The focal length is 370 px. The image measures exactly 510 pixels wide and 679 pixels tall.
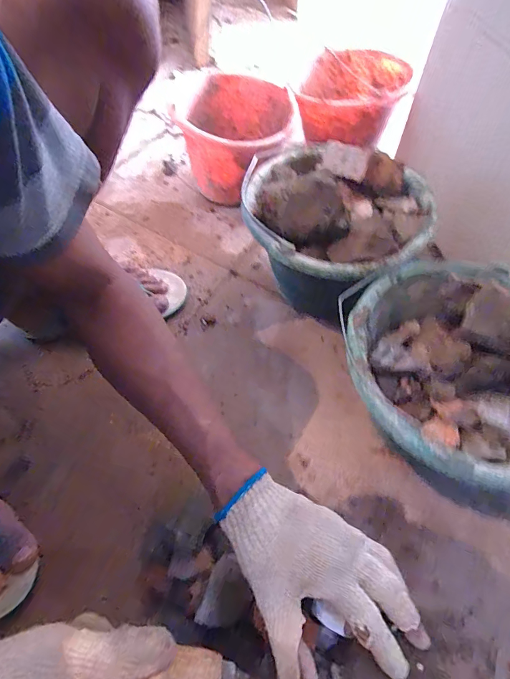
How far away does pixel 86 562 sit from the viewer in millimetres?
440

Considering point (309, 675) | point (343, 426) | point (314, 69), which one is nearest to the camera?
point (309, 675)

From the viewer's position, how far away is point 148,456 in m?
0.515

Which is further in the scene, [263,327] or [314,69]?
[314,69]

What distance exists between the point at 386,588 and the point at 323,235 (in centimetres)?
38.0

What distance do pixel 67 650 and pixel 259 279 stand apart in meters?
0.541

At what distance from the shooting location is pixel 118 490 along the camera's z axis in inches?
19.55

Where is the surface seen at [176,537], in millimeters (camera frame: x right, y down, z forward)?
(-89, 223, 420)

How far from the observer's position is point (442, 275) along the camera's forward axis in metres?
0.464

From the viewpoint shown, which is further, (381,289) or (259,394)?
(259,394)

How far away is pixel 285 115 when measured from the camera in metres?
0.706

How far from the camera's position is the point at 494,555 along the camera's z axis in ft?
1.456

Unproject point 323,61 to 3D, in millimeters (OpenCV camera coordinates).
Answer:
(143, -582, 779)

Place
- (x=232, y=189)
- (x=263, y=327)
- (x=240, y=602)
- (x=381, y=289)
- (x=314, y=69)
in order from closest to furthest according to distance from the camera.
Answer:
(x=240, y=602) → (x=381, y=289) → (x=263, y=327) → (x=232, y=189) → (x=314, y=69)

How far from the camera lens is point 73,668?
240 millimetres

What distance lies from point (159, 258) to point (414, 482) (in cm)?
55.3

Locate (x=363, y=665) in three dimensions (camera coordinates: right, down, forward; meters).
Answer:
(0.087, 0.261, 0.298)

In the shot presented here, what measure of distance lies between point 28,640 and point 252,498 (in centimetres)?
18.1

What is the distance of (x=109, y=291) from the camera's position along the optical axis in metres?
0.338

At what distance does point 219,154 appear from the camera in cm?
61.8

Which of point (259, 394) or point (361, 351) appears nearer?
point (361, 351)

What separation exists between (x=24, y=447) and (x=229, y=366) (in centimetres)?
31.1

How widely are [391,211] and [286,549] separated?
42.6 centimetres
